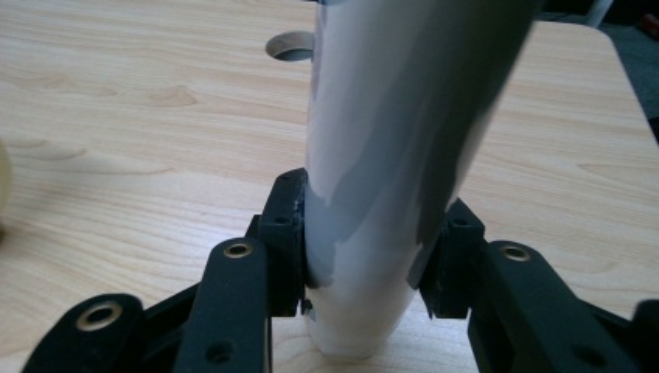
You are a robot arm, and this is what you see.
Compared with the spot at x=442, y=310, is the spot at x=120, y=27 closer to the camera? Write 1 for yes and 0 for no.
Answer: 0
For this image, is the spot at x=460, y=28 less than 0.02 m away from the camera? Write 1 for yes and 0 for no.
Answer: 0
In this picture, how far from the camera is the spot at x=179, y=209? Reply in plain English.
Answer: Seen from the camera, the spot at x=179, y=209 lies at a depth of 0.183 m.
Depth of the spot at x=157, y=108 from the viewer? Reply in plain English.
Answer: The estimated depth of the spot at x=157, y=108 from the camera is 0.240 m.
From where this photo was taken, how far away is the spot at x=244, y=125? Reply in plain English.
Answer: The camera is separated from the spot at x=244, y=125 by 0.224 m.
From the spot at x=179, y=209, how far is the spot at x=199, y=272? Reply in plain English.
Answer: The segment joining the spot at x=179, y=209 and the spot at x=199, y=272 has a length of 0.042 m.
Say the depth of the spot at x=199, y=272. Reply in plain English.
Answer: In this image, the depth of the spot at x=199, y=272 is roughly 0.160 m.
